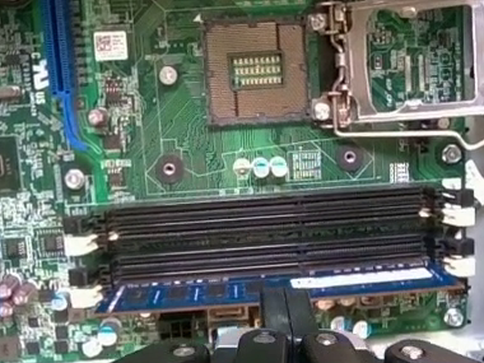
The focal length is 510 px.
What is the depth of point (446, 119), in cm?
19.9
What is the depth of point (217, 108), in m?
0.206
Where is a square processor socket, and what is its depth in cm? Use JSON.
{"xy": [254, 57], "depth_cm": 20.5}
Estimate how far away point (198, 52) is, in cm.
20.4
